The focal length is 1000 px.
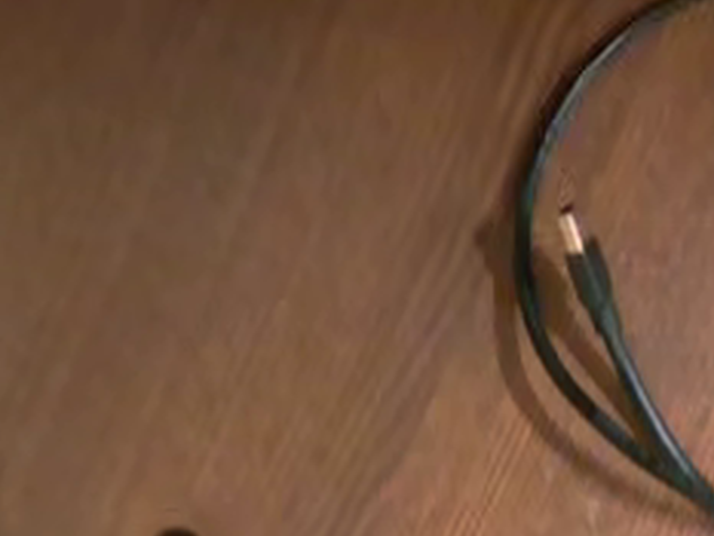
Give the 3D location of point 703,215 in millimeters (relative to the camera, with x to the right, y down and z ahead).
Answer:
(105, -16, 332)

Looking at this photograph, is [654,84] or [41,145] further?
[41,145]

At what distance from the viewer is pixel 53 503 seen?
1.220ft

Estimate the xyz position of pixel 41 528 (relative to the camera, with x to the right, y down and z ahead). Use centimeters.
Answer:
(-12.3, 10.2, 37.2)

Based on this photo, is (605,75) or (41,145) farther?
(41,145)

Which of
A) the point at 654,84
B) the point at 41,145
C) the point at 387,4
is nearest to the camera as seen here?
the point at 654,84

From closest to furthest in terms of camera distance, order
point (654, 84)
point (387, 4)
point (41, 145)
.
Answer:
point (654, 84)
point (387, 4)
point (41, 145)

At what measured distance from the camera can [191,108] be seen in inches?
15.15

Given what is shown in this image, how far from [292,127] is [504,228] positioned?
86 mm

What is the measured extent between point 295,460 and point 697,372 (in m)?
0.131

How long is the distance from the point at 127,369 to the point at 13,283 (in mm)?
65

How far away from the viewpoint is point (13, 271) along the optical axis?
0.394 m

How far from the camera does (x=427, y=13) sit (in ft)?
1.200

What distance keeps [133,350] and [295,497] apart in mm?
84

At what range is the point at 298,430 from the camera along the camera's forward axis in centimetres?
35.3

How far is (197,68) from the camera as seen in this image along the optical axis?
387mm

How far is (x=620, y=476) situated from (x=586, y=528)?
1.9 cm

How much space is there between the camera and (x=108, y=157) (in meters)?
0.391

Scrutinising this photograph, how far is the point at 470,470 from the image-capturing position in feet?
1.102

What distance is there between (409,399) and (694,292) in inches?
3.72

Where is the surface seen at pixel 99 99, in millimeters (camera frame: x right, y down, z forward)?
(-106, -69, 396)

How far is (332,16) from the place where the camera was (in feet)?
1.231
